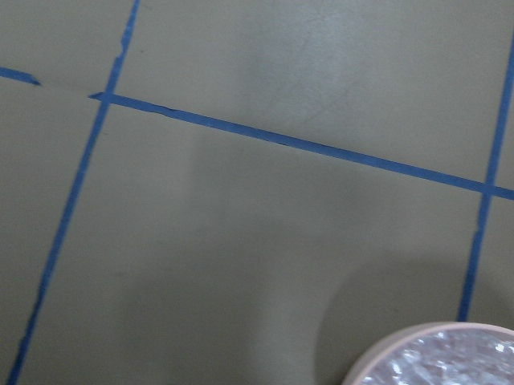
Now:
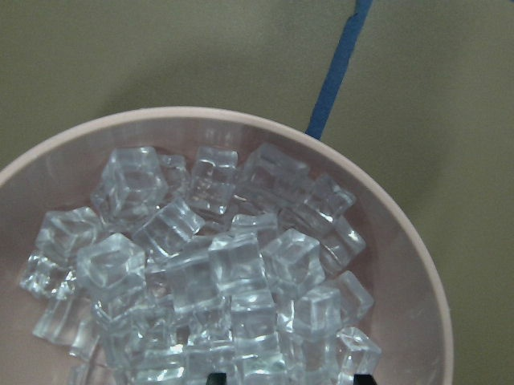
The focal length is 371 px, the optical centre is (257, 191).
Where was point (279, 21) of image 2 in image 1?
[435, 238]
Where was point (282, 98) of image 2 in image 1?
[444, 283]
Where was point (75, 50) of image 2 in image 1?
[317, 267]
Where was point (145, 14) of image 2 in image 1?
[357, 243]
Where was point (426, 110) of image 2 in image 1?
out of view
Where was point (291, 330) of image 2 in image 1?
out of view
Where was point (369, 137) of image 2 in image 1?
[500, 301]
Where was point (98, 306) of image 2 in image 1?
out of view
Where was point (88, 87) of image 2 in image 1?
[326, 288]
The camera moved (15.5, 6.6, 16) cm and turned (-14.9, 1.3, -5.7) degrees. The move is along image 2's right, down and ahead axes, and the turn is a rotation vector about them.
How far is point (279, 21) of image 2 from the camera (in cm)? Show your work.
Match in image 1: (435, 238)
Lens distortion: small
Without the rotation = (435, 238) rotated by (14.9, -1.3, 5.7) degrees = (423, 158)
Shift in x = 423 - 279 = 144 px
Pixels from centre = 423 - 257 = 166 px
Depth = (focal length * move right - pixels from centre * move ahead) / shift = (371 * 15.5 - 166 * 16) / 144 = (5750.5 - 2656) / 144 = 3094.5 / 144 = 21.5 cm
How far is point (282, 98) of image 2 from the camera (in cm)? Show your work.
Match in image 1: (444, 283)
Lens distortion: small
Without the rotation = (444, 283) rotated by (14.9, -1.3, 5.7) degrees = (422, 201)
Shift in x = 422 - 282 = 140 px
Pixels from centre = 422 - 257 = 165 px
Depth = (focal length * move right - pixels from centre * move ahead) / shift = (371 * 15.5 - 165 * 16) / 140 = (5750.5 - 2640) / 140 = 3110.5 / 140 = 22.2 cm
